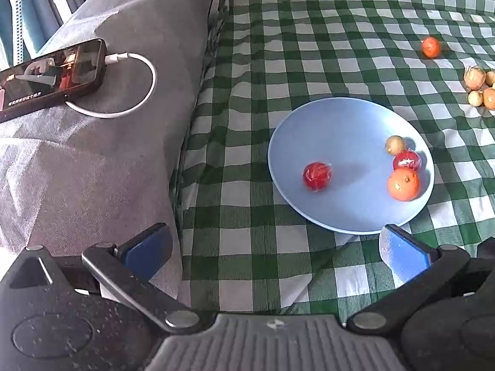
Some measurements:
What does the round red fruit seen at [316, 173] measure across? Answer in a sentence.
To grasp the round red fruit seen at [316, 173], the gripper must open about 30 millimetres.
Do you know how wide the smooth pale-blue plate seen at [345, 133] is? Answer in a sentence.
The estimated width of the smooth pale-blue plate seen at [345, 133] is 192 millimetres.
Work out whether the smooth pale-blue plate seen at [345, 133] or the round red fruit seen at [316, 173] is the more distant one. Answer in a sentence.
Comparing the round red fruit seen at [316, 173] and the smooth pale-blue plate seen at [345, 133], the more distant object is the smooth pale-blue plate.
